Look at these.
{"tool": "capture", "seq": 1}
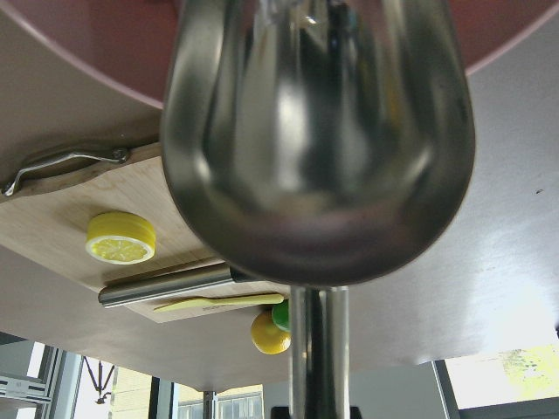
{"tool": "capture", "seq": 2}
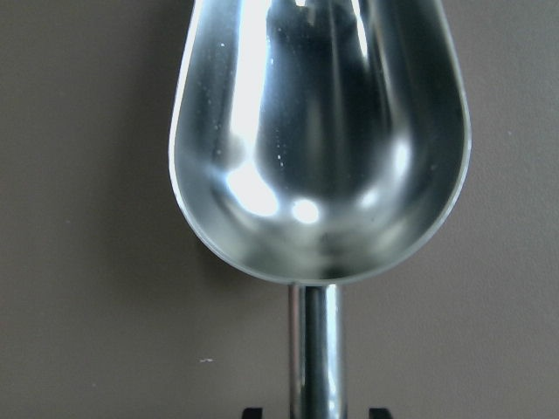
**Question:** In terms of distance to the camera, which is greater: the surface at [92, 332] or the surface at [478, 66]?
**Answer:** Farther: the surface at [92, 332]

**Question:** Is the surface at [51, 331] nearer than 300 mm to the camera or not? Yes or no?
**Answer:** yes

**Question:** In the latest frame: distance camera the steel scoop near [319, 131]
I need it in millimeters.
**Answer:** Its depth is about 143 mm.

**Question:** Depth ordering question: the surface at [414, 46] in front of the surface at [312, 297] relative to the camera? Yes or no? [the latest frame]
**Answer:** no

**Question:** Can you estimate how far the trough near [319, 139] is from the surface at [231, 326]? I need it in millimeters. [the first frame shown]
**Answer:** Around 660 mm, point to point.

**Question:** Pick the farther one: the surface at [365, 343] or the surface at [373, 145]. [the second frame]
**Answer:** The surface at [365, 343], I'd say.

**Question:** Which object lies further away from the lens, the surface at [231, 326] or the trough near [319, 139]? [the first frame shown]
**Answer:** The surface at [231, 326] is more distant.

